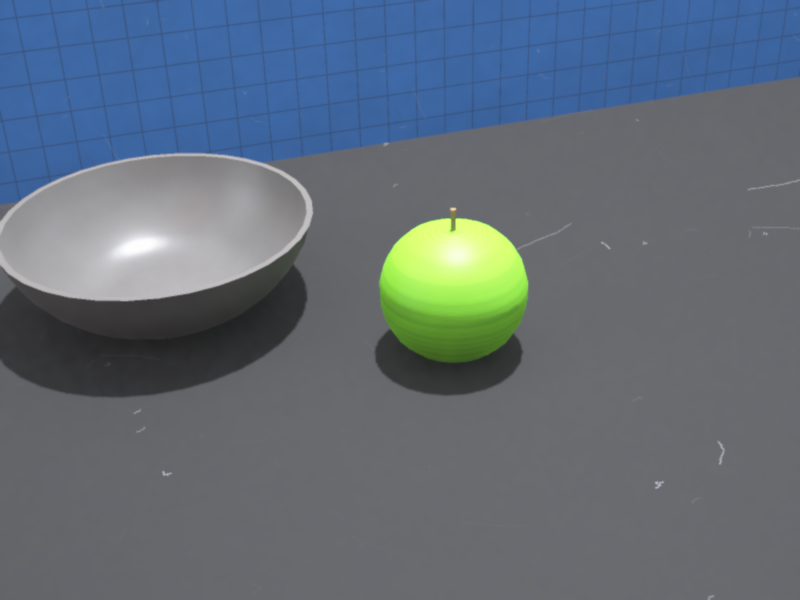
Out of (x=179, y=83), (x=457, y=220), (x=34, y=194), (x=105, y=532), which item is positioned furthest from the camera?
(x=179, y=83)

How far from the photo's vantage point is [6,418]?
0.494 meters

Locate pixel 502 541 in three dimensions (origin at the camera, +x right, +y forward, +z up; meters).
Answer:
(0.038, 0.422, -0.089)

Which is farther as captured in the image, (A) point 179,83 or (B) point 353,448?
(A) point 179,83

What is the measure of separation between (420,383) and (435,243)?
0.209ft

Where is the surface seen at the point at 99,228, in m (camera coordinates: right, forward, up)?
(-0.158, 0.601, 0.038)

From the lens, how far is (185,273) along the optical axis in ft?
1.932

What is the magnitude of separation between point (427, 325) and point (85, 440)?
0.499 ft

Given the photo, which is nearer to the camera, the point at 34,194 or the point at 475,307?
the point at 475,307

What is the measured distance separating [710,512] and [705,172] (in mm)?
303

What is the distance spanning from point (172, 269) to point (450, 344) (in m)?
0.176

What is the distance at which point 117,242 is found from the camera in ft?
1.976

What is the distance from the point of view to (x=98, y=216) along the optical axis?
0.602 metres

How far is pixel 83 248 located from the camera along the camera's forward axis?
1.938 feet

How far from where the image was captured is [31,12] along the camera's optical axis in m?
0.824

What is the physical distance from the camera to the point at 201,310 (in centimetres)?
50.3

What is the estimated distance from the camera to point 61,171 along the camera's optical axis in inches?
35.01
